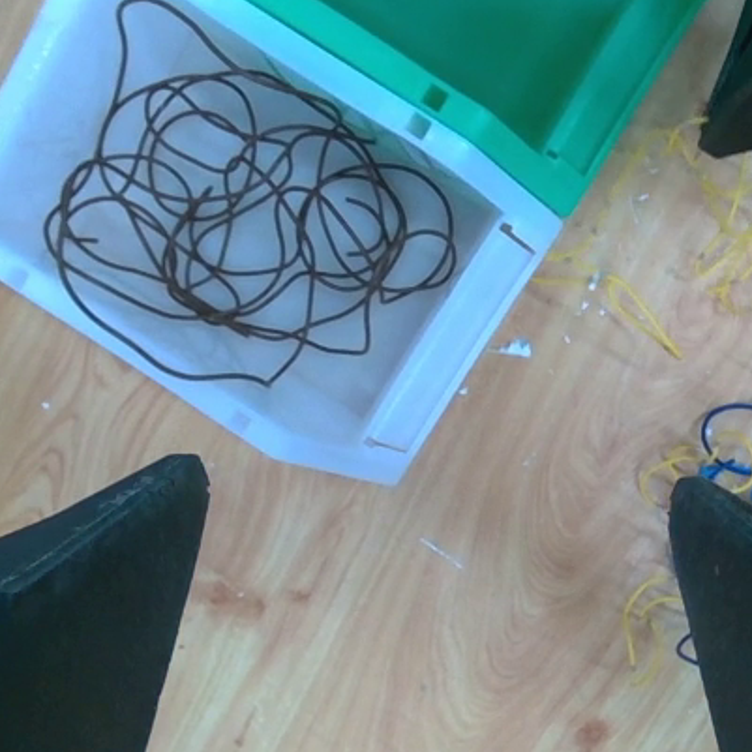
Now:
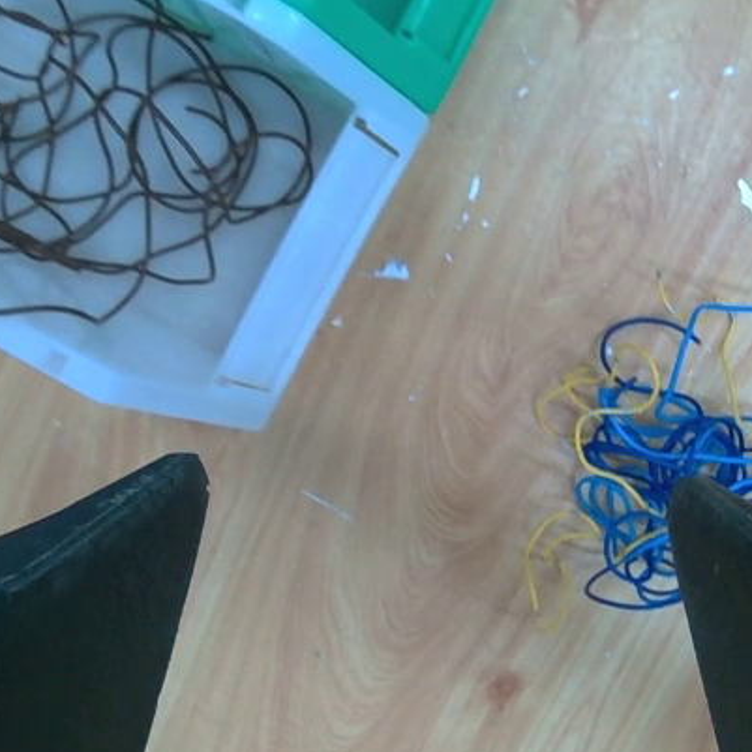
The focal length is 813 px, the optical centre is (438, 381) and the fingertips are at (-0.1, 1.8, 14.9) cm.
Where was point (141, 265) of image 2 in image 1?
[301, 333]
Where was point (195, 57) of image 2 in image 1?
[360, 157]
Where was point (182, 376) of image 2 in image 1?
[335, 436]
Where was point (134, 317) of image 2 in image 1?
[293, 381]
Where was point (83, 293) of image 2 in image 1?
[250, 356]
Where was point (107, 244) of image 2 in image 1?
[274, 314]
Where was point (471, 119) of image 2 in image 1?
[596, 219]
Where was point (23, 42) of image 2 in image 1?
[214, 138]
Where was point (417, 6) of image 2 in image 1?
[561, 130]
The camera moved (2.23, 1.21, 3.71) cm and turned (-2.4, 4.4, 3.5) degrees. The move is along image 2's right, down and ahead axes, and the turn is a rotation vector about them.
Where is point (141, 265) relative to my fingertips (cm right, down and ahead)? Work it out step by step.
In image 1: (301, 333)
Lens distortion: small
With the camera's turn undone = (301, 333) rotated by (2.4, -4.4, -3.5) degrees = (232, 308)
Shift in x = 232 − 141 = 91 px
Pixels from centre = 232 − 438 = -206 px
Depth = (focal length × move right − pixels from centre × move ahead) / shift = (813 × 2.23 − (-206) × 3.71) / 91 = (1812.99 − (-764.26)) / 91 = 2577.25 / 91 = 28.3 cm
Right of the camera = (x − centre x) × depth / focal length = (141 − 438) × 28.3 / 813 = -10.3 cm
Down from the camera = (y − centre y) × depth / focal length = (265 − 381) × 28.3 / 813 = -4.0 cm
From the fingertips = (right, down, depth) − fingertips = (-10.3, -4.0, 28.3) − (-0.1, 1.8, 14.9) = (-10.2, -5.8, 13.4) cm
Between the fingers? no
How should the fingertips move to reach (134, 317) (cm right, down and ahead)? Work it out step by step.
In image 1: (293, 381)
Lens distortion: small
With the camera's turn undone = (293, 381) rotated by (2.4, -4.4, -3.5) degrees = (227, 358)
Shift in x = 227 − 134 = 93 px
Pixels from centre = 227 − 438 = -211 px
Depth = (focal length × move right − pixels from centre × move ahead) / shift = (813 × 2.23 − (-211) × 3.71) / 93 = (1812.99 − (-782.81)) / 93 = 2595.8 / 93 = 27.9 cm
Right of the camera = (x − centre x) × depth / focal length = (134 − 438) × 27.9 / 813 = -10.4 cm
Down from the camera = (y − centre y) × depth / focal length = (317 − 381) × 27.9 / 813 = -2.2 cm
From the fingertips = (right, down, depth) − fingertips = (-10.4, -2.2, 27.9) − (-0.1, 1.8, 14.9) = (-10.3, -4.0, 13.0) cm
Between the fingers? no
